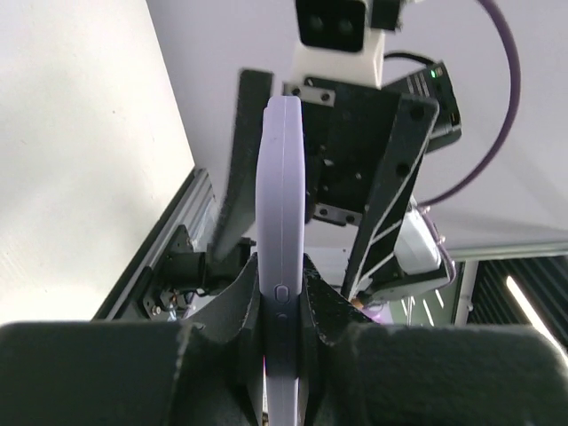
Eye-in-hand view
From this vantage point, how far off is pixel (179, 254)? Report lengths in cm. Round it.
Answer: 58 cm
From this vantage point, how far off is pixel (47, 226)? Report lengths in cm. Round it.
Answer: 35 cm
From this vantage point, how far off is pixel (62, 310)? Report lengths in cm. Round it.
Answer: 36 cm
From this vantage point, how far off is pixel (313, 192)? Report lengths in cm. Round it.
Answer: 24 cm
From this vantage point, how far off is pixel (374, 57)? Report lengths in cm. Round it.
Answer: 22 cm
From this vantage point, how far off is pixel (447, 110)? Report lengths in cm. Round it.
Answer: 27 cm
